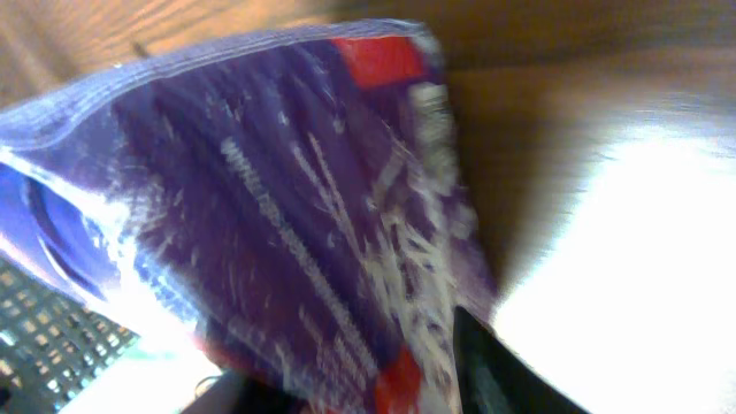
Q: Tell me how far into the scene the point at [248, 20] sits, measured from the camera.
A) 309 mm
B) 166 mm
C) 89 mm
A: B
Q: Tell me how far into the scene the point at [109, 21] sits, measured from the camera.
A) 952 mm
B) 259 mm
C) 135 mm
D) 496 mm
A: B
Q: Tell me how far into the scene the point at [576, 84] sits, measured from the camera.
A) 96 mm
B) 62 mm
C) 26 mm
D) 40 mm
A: A
